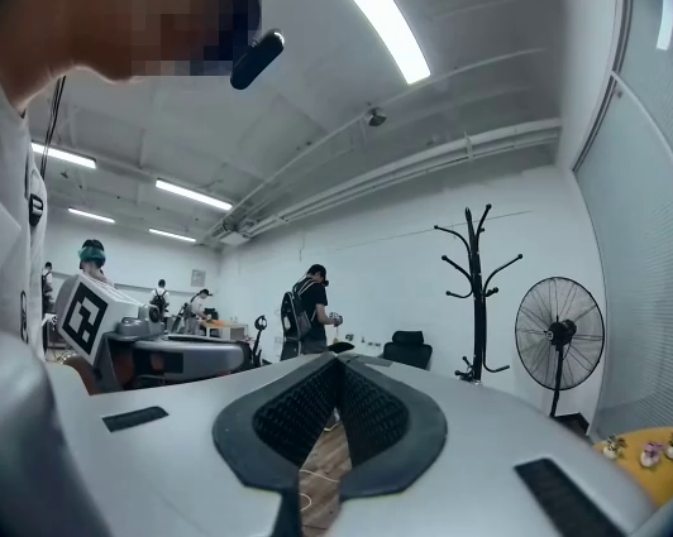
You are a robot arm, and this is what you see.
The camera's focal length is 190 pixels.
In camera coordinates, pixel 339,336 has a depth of 2.63 metres.
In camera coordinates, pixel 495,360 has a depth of 1.43 metres.
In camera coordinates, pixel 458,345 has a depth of 1.69 metres.
